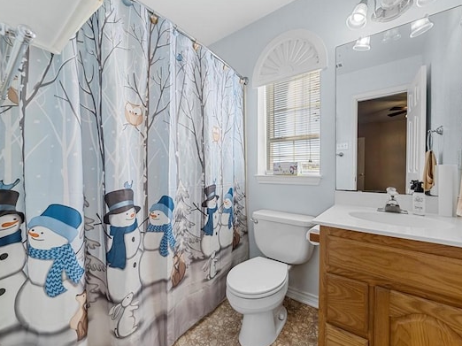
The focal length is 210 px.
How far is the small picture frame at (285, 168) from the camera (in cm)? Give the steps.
Edges: (273, 168), (297, 168)
True span: about 20.9 cm
Apparent span = 297 - 273 = 24 px
Distance = focal length * true span / apparent span = 210 * 20.9 / 24 = 182.9 cm
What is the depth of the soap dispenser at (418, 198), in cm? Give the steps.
Edges: (418, 181), (418, 215)
True span: about 19.2 cm
Apparent span = 215 - 181 = 34 px
Distance = focal length * true span / apparent span = 210 * 19.2 / 34 = 118.6 cm
